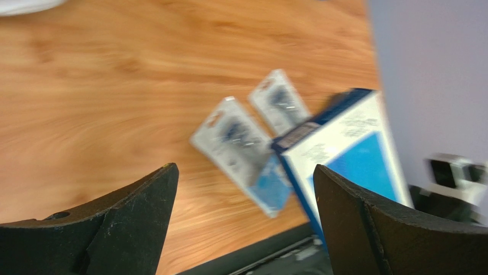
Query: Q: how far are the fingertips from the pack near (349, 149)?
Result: 154 mm.
